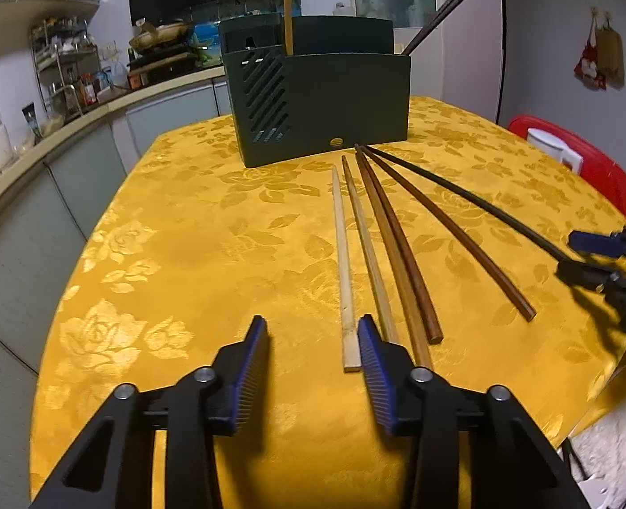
Prompt: Given pixel 467,404 and pixel 433,159, return the one closer to the camera. Answer in a sentence.
Response: Pixel 467,404 is the nearer one.

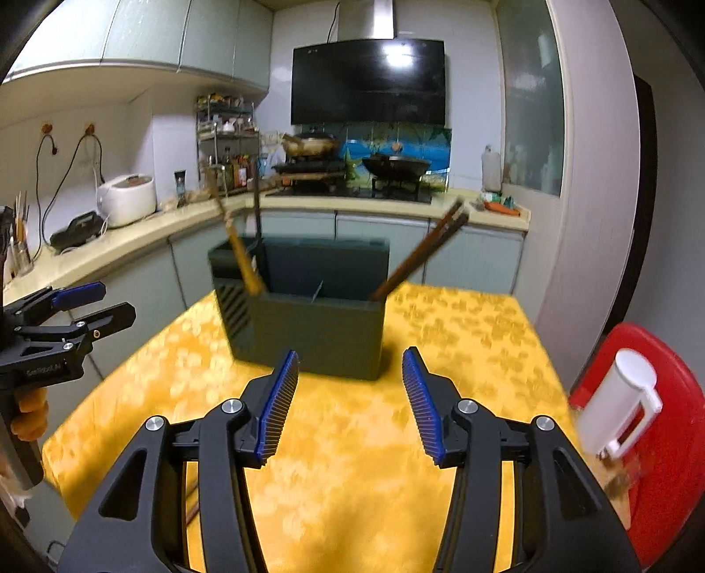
Prompt: Given pixel 183,338 and pixel 180,84, return the one closer to the camera. Answer in a sentence.
Response: Pixel 183,338 is the nearer one.

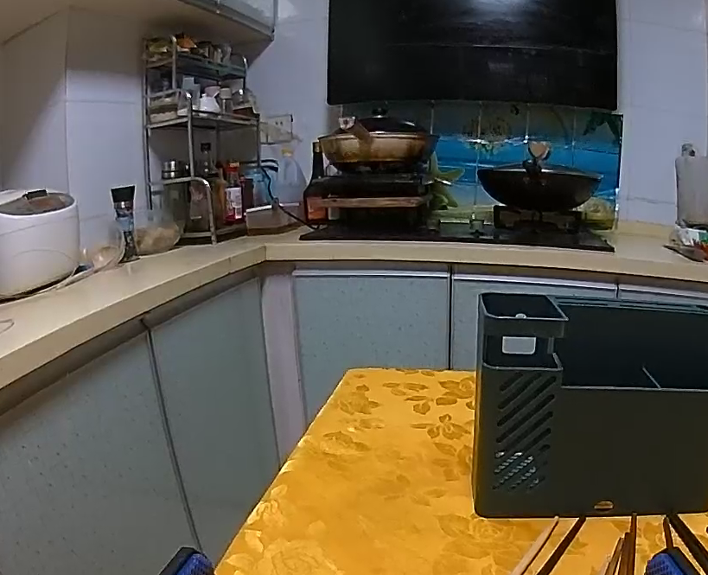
Prompt: Given pixel 330,43 and pixel 98,258, return the one closer to the camera. Answer in a sentence.
Response: Pixel 98,258 is the nearer one.

